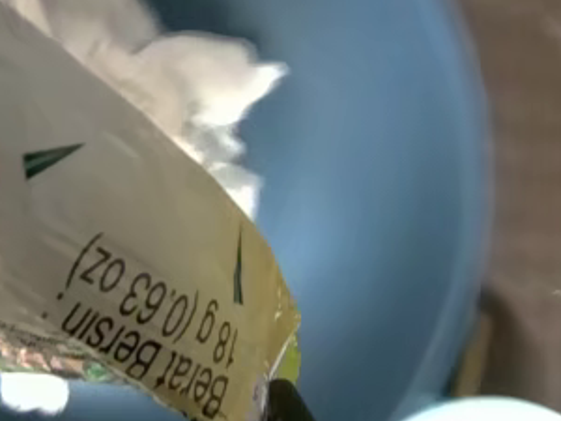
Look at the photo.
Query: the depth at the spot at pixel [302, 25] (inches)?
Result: The camera is 7.2 in from the spot at pixel [302, 25].
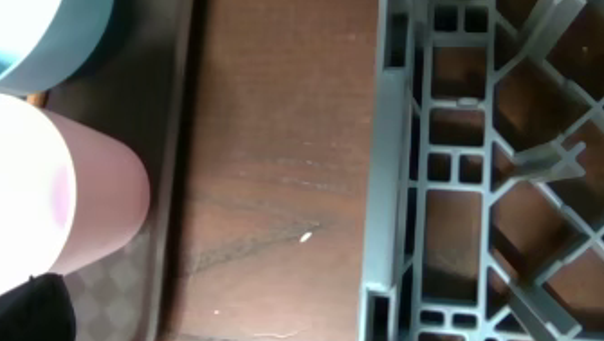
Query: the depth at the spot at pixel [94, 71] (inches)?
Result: The camera is 12.0 in from the spot at pixel [94, 71].
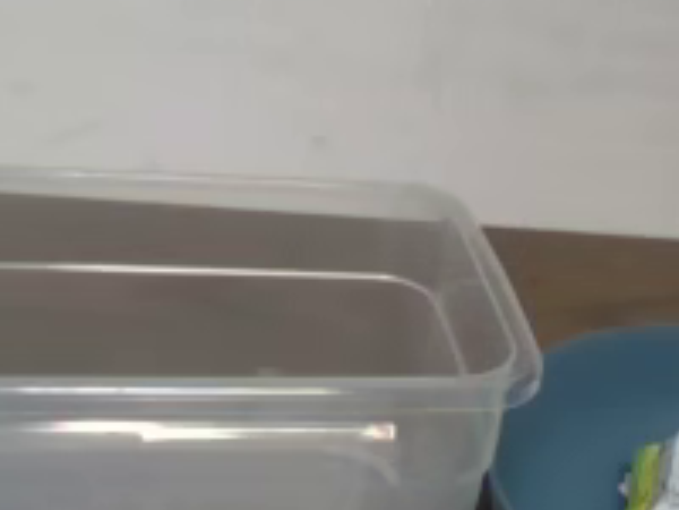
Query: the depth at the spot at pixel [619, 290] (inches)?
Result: The camera is 21.9 in from the spot at pixel [619, 290].
